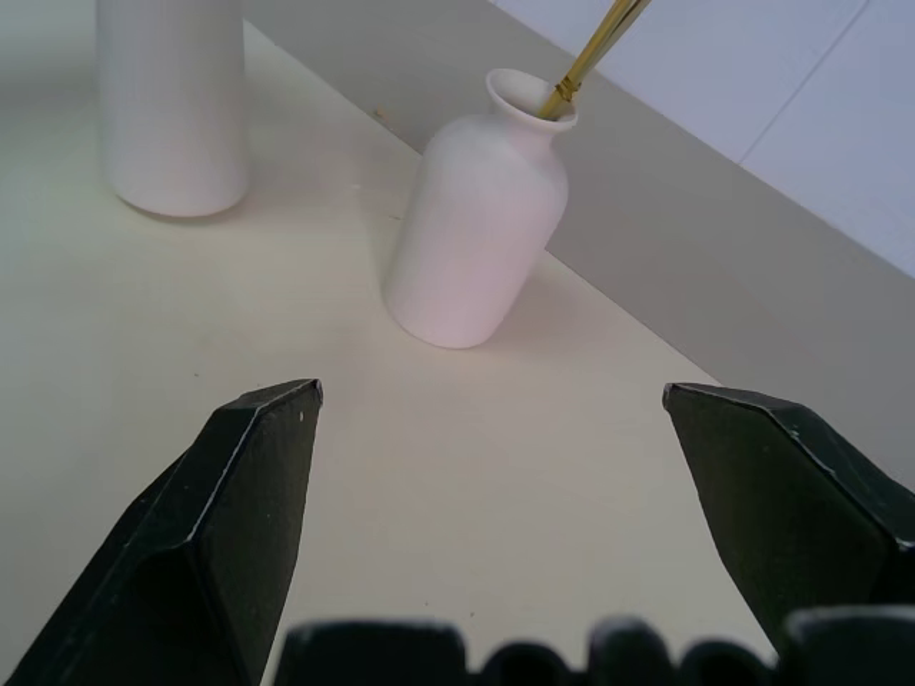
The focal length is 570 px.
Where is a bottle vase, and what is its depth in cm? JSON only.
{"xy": [472, 227], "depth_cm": 27.2}
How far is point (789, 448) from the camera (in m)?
0.070
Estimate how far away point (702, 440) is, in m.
0.091
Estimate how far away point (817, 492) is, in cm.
6.6
